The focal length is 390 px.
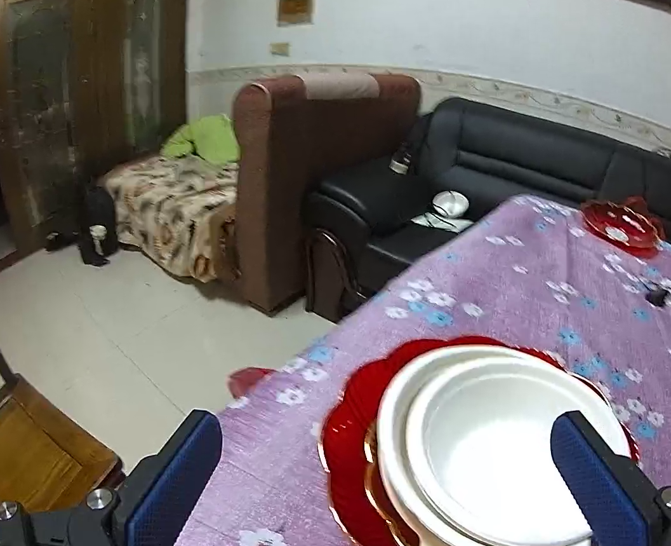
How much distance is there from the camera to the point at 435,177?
1.57 metres

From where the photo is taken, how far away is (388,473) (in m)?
0.16

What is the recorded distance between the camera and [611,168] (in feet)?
3.89

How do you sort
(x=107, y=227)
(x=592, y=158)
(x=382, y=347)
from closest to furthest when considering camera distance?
1. (x=382, y=347)
2. (x=592, y=158)
3. (x=107, y=227)

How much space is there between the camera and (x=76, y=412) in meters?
1.13

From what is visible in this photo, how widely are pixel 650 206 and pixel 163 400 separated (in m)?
1.92

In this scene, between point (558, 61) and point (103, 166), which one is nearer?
point (558, 61)

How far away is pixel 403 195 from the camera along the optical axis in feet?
4.75

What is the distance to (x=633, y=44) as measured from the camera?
3.536 feet

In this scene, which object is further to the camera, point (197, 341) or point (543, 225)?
point (197, 341)

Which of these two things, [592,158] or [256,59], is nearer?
[592,158]

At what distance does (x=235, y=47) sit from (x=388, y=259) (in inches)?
86.22

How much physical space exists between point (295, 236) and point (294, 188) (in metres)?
0.20

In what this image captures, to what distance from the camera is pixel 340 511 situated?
0.534 feet

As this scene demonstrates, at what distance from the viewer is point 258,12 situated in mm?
2197

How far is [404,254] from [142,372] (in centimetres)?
105.0

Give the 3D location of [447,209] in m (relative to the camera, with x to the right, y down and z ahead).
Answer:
(0.443, -0.258, 1.503)

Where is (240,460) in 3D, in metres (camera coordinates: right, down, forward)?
(-0.065, 0.119, 0.228)

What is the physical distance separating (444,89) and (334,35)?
755 mm

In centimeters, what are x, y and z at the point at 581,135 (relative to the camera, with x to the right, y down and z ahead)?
(97.5, -58.2, 128.8)

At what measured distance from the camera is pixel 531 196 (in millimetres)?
710

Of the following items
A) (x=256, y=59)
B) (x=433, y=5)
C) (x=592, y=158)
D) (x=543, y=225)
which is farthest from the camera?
(x=256, y=59)

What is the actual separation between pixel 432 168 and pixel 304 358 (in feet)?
4.69
